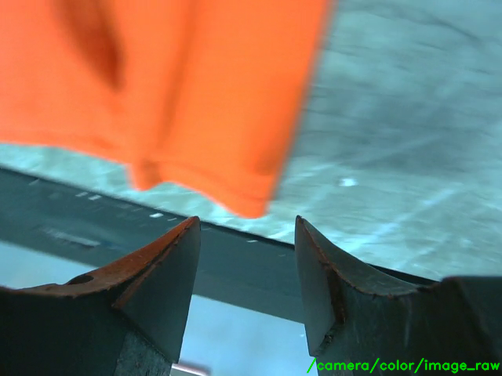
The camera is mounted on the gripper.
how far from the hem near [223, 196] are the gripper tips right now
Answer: 50 millimeters.
